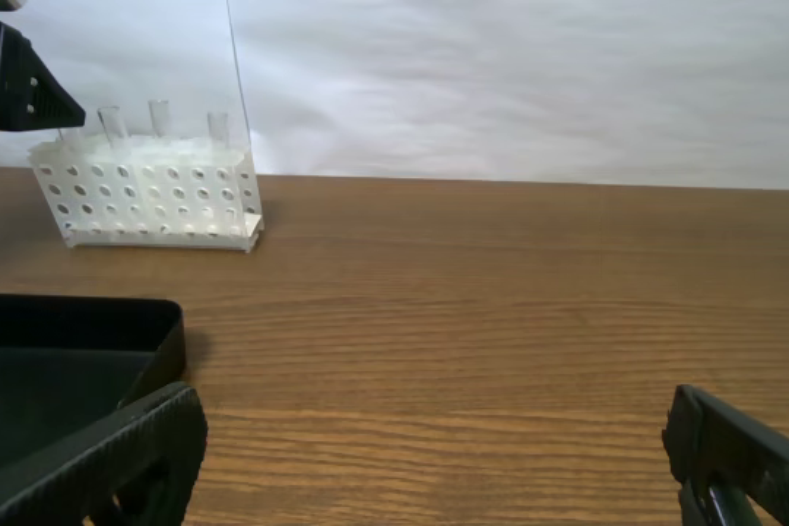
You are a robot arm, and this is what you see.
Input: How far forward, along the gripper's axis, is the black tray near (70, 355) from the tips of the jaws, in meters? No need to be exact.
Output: 0.16 m
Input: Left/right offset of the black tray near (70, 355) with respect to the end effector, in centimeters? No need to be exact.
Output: Left by 26 cm
